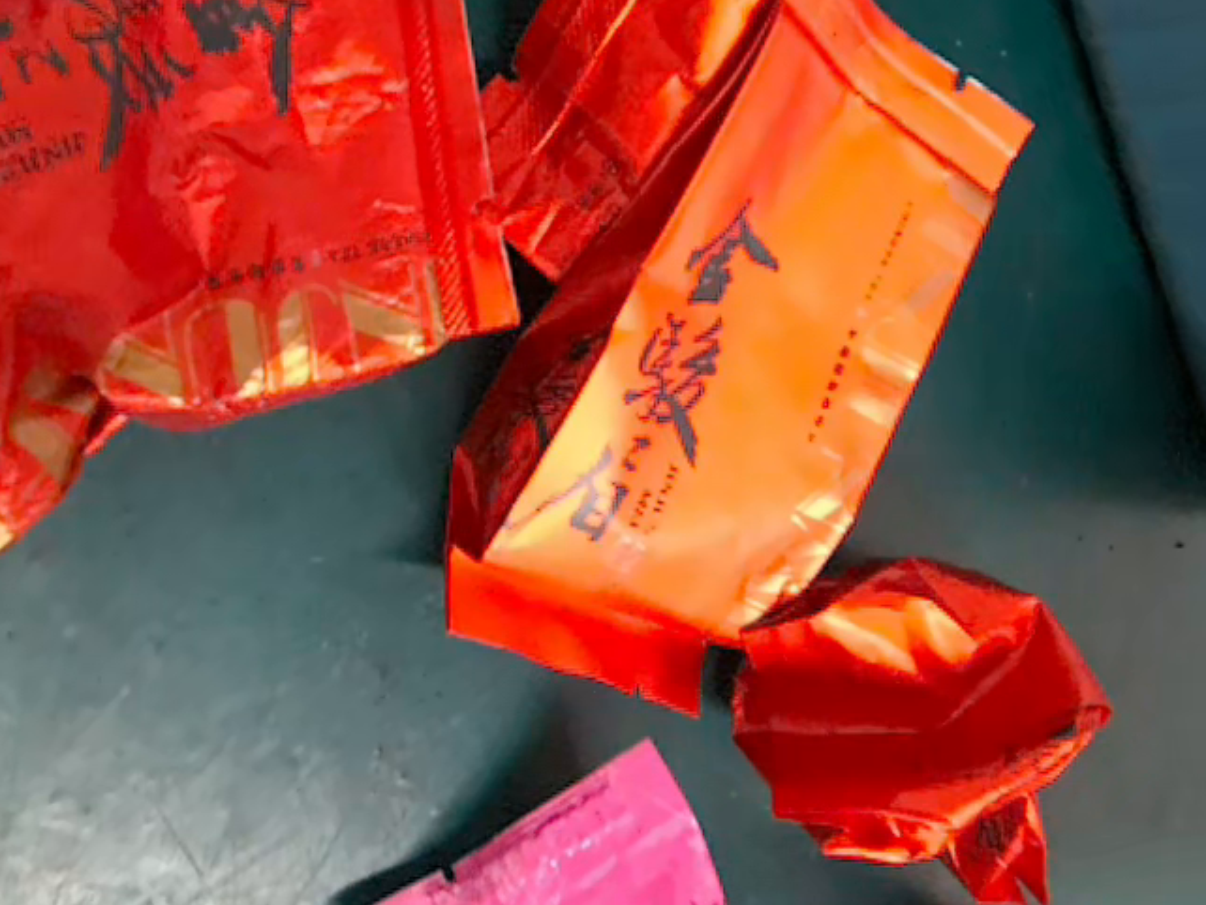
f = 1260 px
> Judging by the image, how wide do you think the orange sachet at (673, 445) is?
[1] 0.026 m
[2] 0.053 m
[2]
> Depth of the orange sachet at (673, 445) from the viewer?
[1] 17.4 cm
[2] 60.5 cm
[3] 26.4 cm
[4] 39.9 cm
[1]
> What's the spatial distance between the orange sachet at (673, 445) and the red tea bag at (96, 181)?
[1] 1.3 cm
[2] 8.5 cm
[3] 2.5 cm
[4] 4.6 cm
[2]
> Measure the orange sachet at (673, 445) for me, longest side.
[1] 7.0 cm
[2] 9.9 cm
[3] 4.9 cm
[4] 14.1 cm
[2]
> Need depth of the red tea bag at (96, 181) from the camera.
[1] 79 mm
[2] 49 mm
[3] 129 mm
[3]
